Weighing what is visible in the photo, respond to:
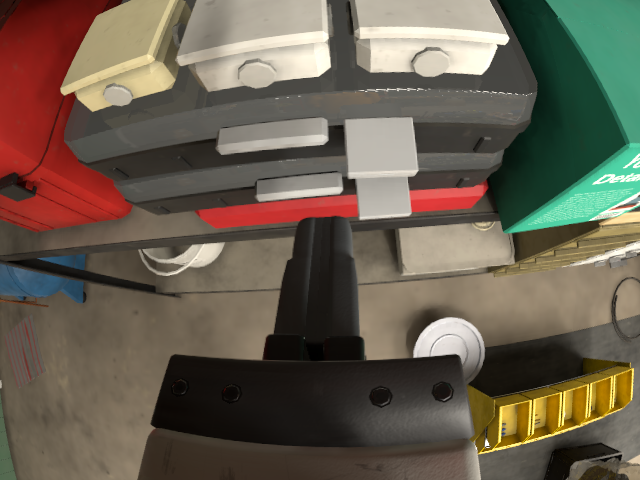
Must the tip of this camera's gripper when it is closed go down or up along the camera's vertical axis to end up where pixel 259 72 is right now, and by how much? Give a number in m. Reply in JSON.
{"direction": "up", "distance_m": 0.087}

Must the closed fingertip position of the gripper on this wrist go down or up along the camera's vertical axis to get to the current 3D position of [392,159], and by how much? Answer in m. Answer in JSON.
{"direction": "up", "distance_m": 0.042}

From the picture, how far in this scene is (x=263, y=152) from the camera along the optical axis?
227 mm

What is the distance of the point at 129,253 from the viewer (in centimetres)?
128.5

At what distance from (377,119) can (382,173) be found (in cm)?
3.2

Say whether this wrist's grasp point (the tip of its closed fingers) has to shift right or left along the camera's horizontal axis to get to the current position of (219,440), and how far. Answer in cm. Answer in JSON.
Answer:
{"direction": "left", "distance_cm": 2.2}

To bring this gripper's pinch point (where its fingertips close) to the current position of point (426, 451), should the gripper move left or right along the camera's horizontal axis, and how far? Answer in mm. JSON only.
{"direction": "right", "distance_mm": 18}

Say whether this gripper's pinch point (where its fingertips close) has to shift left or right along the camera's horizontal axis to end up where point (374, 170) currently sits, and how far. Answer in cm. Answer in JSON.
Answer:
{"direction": "right", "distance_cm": 2.8}

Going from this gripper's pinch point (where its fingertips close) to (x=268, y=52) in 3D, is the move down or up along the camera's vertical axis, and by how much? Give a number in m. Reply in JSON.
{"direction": "up", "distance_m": 0.095}

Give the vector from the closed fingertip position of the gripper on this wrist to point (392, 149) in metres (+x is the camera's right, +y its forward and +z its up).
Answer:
(0.038, 0.045, 0.047)

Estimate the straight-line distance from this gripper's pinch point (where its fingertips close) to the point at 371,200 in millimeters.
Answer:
120

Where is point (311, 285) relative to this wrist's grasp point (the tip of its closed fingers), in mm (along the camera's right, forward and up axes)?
(-5, -31, -17)

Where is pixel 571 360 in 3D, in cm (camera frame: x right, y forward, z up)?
(99.6, 97.4, -47.7)

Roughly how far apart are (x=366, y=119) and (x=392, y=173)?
0.114 feet

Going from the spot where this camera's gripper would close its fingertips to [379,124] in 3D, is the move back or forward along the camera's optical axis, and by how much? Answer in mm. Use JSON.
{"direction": "forward", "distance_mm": 47}

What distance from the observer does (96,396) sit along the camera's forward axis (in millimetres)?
1150

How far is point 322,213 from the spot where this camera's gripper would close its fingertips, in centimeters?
20.1

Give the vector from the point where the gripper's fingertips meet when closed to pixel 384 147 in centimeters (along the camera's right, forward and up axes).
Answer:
(3.4, 4.6, 4.9)

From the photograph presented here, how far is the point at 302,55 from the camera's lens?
0.496 feet

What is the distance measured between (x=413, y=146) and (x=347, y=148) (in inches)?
1.47
